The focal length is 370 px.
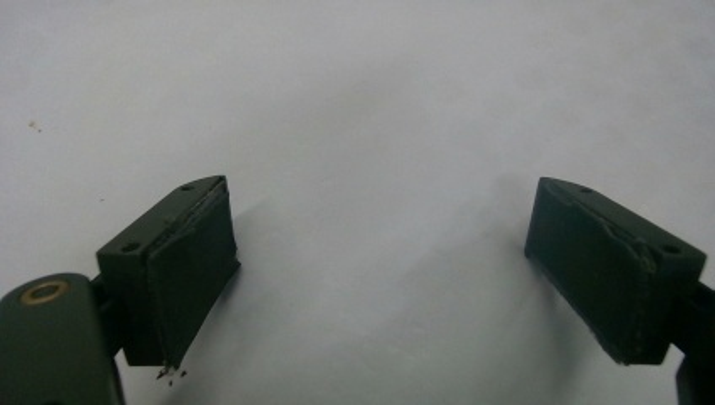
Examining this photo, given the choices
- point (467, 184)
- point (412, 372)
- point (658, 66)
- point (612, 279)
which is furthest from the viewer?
point (658, 66)

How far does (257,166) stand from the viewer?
0.371 ft

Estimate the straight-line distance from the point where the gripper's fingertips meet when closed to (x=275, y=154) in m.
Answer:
0.040

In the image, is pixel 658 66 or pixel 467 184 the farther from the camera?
pixel 658 66

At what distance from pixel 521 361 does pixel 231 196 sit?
0.091 m

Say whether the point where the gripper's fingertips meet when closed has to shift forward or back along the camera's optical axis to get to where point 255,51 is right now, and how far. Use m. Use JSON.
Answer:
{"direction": "forward", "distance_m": 0.021}

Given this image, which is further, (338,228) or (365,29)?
(365,29)

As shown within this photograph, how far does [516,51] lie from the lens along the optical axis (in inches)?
5.39

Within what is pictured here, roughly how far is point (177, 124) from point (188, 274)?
6.7cm

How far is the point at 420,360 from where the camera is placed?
9.2 cm

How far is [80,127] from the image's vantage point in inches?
4.60

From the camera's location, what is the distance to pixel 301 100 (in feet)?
0.407

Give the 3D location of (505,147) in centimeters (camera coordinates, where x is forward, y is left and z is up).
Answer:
(11.9, -4.8, 1.8)

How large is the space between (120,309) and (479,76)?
12.6 cm

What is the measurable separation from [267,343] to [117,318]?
0.039 m

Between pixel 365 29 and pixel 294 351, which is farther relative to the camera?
pixel 365 29

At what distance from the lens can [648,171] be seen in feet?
0.384

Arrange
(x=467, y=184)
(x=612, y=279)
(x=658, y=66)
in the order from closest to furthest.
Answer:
(x=612, y=279) → (x=467, y=184) → (x=658, y=66)

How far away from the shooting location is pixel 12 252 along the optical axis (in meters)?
0.099

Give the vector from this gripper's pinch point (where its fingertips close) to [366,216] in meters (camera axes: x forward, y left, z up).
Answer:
(-0.004, 0.007, -0.002)

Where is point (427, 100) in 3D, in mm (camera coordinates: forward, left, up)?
(126, -24, 35)

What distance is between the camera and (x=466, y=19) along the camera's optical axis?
0.143 meters

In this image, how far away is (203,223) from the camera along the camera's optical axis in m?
0.076

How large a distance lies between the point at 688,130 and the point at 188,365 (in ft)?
0.562

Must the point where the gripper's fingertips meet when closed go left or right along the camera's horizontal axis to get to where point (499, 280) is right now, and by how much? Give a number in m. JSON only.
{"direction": "right", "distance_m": 0.029}

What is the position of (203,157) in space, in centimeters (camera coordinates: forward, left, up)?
(11.4, 4.8, 1.4)

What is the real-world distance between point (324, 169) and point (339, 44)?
0.053 m
